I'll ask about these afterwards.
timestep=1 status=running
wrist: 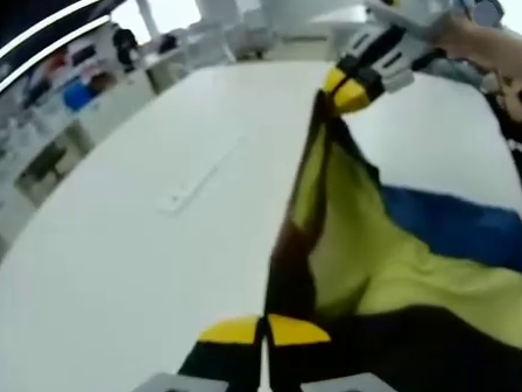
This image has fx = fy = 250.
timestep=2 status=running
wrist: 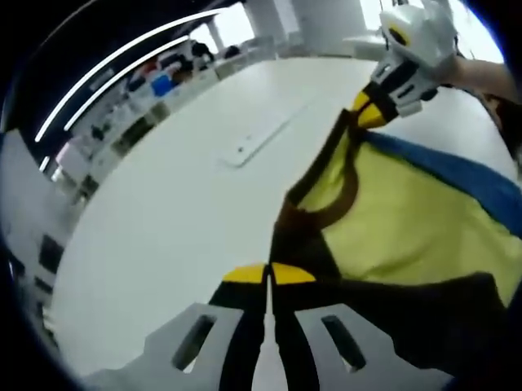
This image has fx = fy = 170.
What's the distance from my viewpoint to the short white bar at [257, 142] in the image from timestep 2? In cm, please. 27.9 centimeters
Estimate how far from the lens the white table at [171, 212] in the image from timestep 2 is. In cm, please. 23.8 centimeters
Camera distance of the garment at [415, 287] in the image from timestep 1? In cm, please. 21.9 centimeters
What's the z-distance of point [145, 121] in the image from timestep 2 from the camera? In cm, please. 213.5 centimeters
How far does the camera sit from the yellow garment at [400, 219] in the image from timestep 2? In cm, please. 13.2 centimeters
